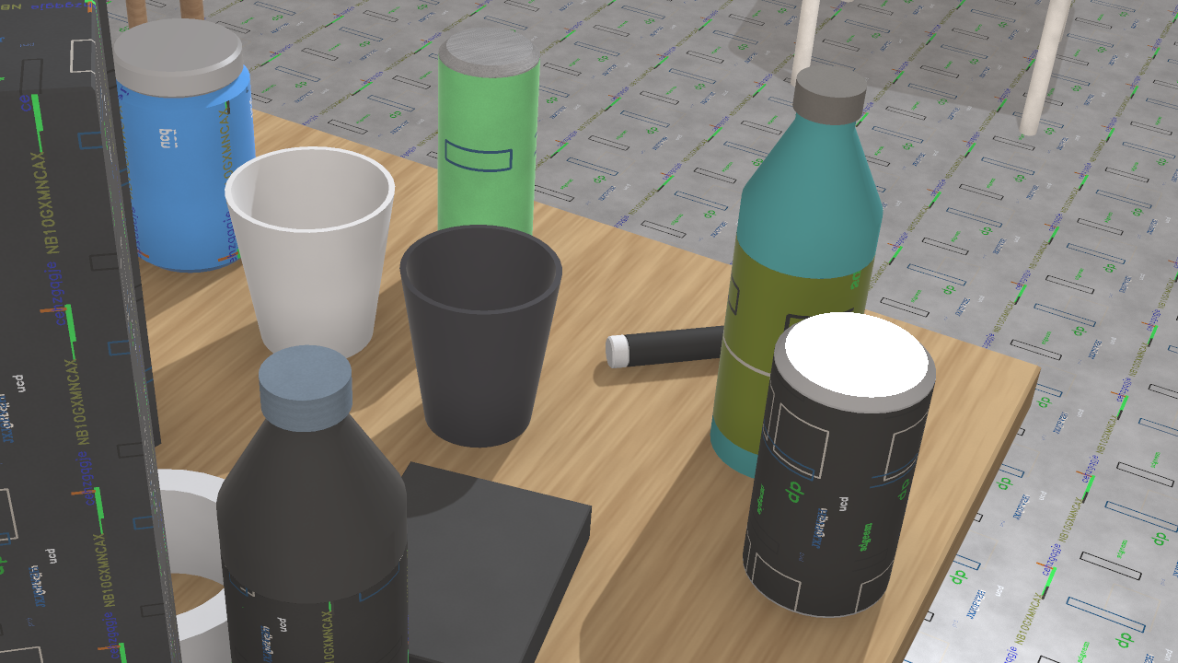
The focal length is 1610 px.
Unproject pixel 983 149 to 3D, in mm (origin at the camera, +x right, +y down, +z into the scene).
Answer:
(622, -287, 2542)

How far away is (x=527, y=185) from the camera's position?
87.1 centimetres

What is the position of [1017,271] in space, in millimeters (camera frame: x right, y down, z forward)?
(600, -84, 2258)

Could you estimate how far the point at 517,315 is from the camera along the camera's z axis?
72.9 centimetres

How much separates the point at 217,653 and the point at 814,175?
31.4 cm

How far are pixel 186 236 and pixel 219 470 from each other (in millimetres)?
166

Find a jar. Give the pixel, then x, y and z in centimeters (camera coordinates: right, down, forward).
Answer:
[183, 138], at (-21.0, -10.0, 83.5)

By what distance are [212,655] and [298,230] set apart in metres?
0.228

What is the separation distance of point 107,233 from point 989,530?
155.2 cm

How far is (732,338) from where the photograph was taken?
2.455 feet

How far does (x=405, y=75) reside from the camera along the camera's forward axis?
2.632 m

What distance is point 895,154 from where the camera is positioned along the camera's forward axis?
2513 mm

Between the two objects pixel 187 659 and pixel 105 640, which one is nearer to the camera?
pixel 105 640

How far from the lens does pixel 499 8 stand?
286.4cm

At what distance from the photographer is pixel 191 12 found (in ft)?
6.520

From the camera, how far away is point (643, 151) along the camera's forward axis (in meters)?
2.474

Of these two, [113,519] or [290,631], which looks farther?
[290,631]

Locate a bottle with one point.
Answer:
(795, 249)

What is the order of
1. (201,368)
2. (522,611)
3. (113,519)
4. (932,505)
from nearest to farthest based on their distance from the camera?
1. (113,519)
2. (522,611)
3. (932,505)
4. (201,368)
